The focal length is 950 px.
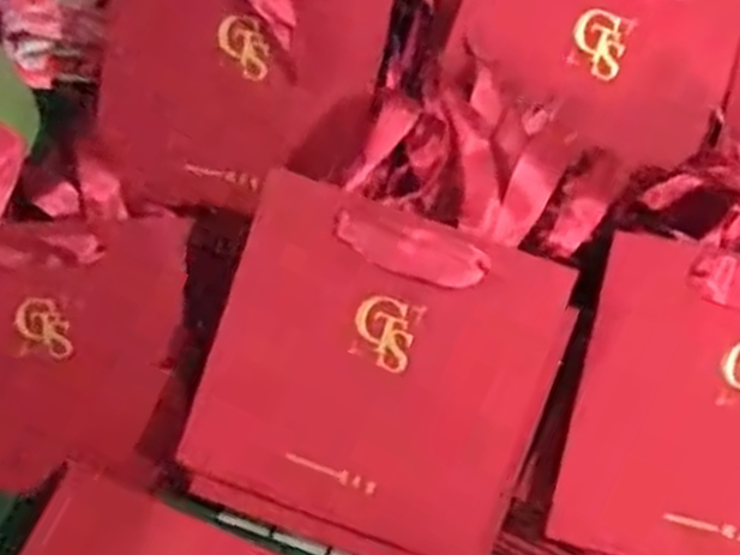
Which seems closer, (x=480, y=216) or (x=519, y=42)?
(x=480, y=216)

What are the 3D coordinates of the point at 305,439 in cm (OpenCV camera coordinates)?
(-2.8, 7.1, 40.9)

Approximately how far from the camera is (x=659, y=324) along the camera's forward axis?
0.41 metres

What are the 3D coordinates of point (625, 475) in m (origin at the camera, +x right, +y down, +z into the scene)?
(0.111, 0.086, 0.403)

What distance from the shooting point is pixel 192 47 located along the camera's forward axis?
491 millimetres

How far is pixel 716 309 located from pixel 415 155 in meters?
0.15

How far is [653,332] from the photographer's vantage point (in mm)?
410

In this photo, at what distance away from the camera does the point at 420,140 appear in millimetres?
458

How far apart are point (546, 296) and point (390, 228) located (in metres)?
0.07

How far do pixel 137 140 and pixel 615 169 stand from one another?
244mm

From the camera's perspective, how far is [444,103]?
17.90 inches

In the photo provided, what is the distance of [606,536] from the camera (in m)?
0.40

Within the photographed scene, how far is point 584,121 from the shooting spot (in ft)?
1.57

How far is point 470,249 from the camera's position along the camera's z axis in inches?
15.85

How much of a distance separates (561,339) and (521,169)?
0.250 ft

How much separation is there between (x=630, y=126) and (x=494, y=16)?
0.284 feet

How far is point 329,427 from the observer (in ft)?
1.34

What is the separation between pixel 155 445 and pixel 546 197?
0.22 metres

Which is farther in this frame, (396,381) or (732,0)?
(732,0)

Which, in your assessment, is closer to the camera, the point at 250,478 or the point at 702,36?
the point at 250,478

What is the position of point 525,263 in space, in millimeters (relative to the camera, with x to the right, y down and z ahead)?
(66, -6, 404)
